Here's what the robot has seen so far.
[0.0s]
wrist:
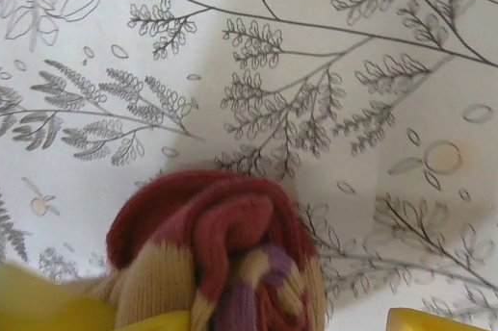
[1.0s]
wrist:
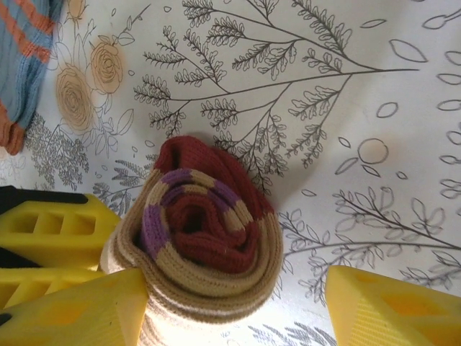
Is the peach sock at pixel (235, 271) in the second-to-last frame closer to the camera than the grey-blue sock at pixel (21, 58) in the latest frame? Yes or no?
yes
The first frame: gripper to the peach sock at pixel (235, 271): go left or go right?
left
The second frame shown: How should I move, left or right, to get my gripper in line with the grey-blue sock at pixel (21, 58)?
left
